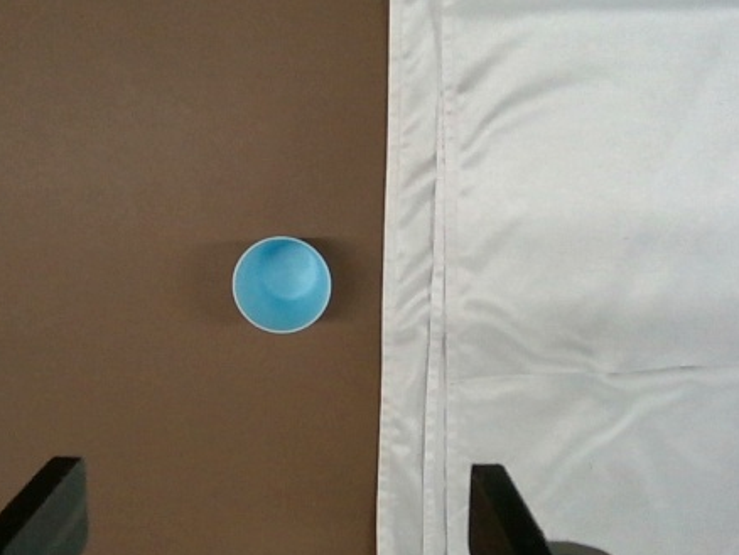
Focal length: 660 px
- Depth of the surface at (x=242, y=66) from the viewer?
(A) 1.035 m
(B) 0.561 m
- B
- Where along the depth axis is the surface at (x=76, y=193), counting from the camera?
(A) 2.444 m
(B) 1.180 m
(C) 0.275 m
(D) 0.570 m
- D
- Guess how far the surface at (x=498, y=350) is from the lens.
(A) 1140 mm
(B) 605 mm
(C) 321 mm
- B
